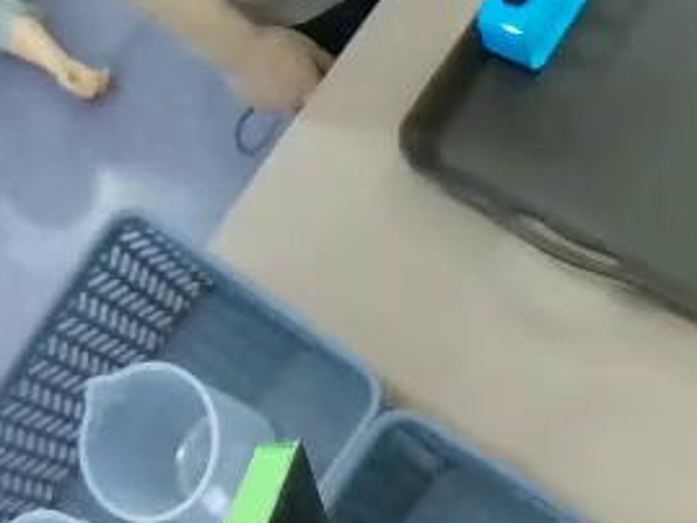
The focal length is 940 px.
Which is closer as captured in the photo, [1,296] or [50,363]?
[50,363]

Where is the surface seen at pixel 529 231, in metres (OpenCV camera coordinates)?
(0.117, -0.019, 0.601)

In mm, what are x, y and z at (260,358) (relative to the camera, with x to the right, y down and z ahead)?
(-63, 69, 669)

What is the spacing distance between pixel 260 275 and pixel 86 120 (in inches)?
58.21

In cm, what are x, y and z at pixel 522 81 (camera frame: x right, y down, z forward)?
(12.7, -13.3, 67.7)

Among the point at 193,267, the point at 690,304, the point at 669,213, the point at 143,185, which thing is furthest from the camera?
the point at 143,185

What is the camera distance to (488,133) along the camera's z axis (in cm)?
67.3

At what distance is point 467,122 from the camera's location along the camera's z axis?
2.235 feet

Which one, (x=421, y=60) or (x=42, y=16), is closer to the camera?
(x=421, y=60)

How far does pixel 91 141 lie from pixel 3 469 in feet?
4.910

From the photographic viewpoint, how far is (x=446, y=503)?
593 mm

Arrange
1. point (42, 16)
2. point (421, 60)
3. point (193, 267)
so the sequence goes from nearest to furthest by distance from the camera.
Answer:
point (193, 267)
point (421, 60)
point (42, 16)

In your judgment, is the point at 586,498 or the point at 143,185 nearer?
the point at 586,498

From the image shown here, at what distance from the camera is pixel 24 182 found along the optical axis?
6.705 ft

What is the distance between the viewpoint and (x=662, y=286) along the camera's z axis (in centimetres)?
57.9

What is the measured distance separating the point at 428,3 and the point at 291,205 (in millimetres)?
196

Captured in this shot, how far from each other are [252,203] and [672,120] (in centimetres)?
31.9

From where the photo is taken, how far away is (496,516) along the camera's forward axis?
0.581m

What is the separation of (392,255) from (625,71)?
0.709ft

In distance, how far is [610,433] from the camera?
0.581 m

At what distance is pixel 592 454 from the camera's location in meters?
0.582

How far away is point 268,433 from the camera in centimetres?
62.9

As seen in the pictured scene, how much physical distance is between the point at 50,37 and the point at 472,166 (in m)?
1.631
